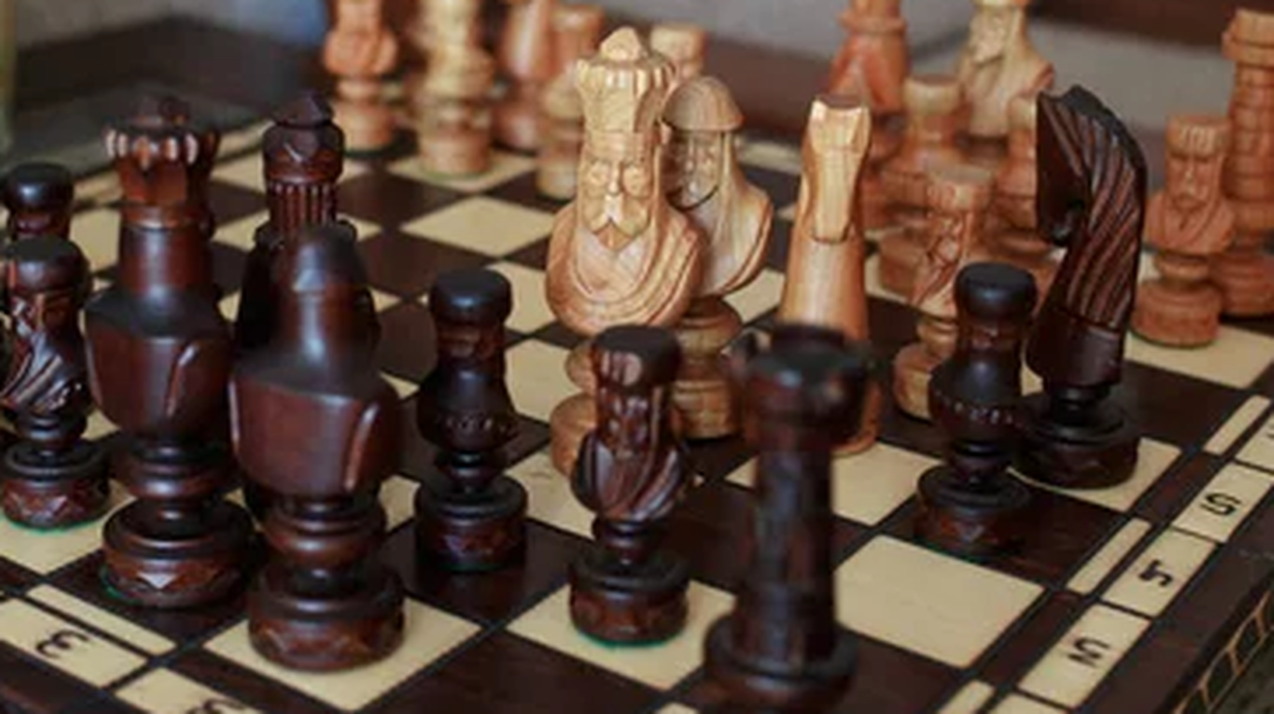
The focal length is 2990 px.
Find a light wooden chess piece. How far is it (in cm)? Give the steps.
Location: (617, 225)
Opposite edges: (568, 470), (638, 36)
Apparent size = √((638 - 568)² + (470 - 36)²) = 440 px
Physical size ≈ 11.8 cm
Distance = focal length · physical size / apparent size = 2990 · 11.8 / 440 = 80.2 cm
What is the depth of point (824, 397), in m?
0.655
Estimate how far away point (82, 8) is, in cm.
131.0
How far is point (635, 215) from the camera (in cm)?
80.0
